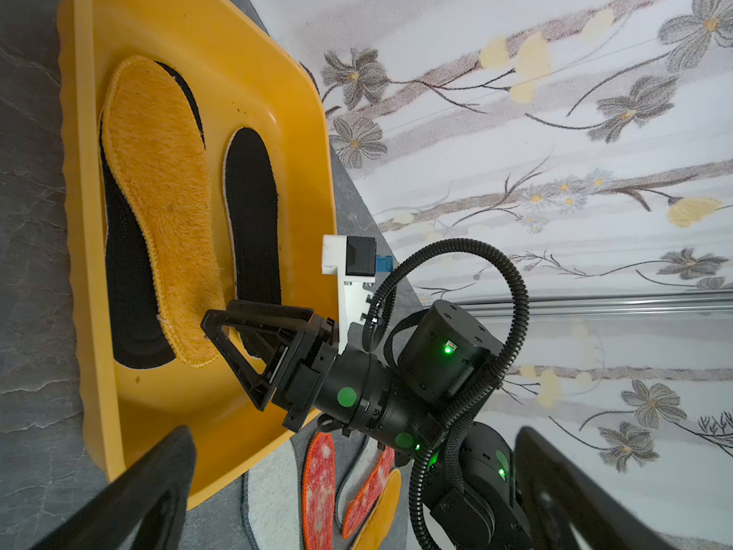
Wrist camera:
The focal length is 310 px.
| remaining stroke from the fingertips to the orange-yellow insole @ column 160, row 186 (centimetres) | 17.6 |
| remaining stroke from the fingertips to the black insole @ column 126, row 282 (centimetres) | 13.3 |
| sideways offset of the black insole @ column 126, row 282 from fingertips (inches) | 6.6 to the left |
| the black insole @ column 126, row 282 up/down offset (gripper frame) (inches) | 0.8 down |
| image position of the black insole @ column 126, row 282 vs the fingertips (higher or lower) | higher |
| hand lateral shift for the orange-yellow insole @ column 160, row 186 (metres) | 0.151 to the left |
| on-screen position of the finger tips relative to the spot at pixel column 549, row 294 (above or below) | below |
